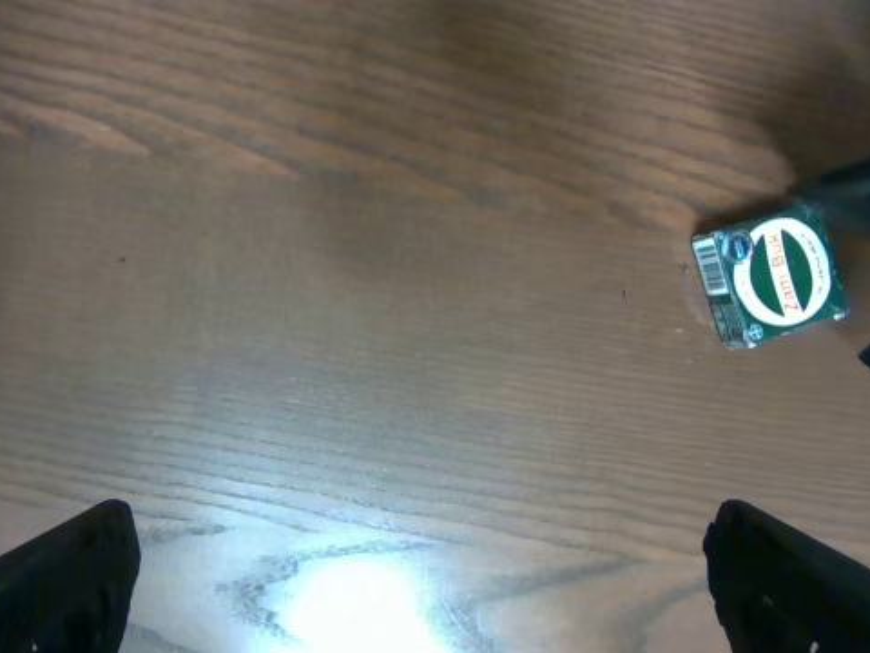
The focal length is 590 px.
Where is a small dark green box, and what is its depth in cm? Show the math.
Pixel: (767, 269)
Opposite edges: (709, 297), (833, 257)
Apparent size = √((833 - 709)² + (297 - 257)²) = 130 px
Real size ≈ 6.8 cm
Distance from the camera = focal length × real size / apparent size = 590 × 6.8 / 130 = 30.9 cm
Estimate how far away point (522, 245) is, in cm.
31.7
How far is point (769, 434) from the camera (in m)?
0.333
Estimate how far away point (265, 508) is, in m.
0.301
